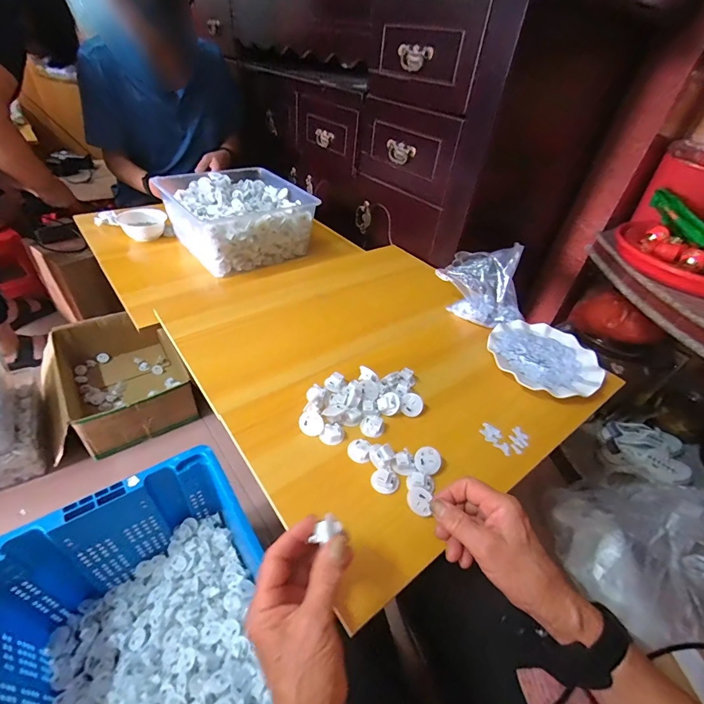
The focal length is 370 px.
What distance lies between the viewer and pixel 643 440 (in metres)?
1.072

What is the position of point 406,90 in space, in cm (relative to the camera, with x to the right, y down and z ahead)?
(11.7, -56.3, 78.9)

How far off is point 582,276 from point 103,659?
5.029 feet

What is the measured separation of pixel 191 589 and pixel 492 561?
65.0 centimetres

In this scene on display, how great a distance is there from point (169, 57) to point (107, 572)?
51.08 inches

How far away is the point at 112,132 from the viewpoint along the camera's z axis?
1159 mm

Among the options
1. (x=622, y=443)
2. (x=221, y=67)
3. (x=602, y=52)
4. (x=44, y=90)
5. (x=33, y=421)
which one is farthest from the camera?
(x=44, y=90)

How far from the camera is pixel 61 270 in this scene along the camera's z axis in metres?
1.194

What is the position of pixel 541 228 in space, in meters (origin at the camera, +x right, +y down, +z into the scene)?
(0.605, -0.395, 1.171)

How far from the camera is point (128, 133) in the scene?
117.0 centimetres

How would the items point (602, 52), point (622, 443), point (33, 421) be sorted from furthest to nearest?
1. point (622, 443)
2. point (33, 421)
3. point (602, 52)

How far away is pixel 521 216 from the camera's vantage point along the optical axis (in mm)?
1160

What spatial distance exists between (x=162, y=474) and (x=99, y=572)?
25.2cm

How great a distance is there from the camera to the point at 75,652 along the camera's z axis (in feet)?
2.261

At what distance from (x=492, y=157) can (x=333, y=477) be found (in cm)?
100.6

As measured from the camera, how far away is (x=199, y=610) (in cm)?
67.2

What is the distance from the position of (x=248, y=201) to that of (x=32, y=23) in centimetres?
86.1

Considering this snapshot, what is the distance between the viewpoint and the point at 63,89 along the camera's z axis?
1939mm

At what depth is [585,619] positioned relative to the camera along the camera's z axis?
0.948 feet

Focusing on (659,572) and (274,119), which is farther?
(274,119)

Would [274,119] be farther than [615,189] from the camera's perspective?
Yes

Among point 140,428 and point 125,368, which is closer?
point 140,428

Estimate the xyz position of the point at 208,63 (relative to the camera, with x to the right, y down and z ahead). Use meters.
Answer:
(-0.469, -0.945, 1.199)
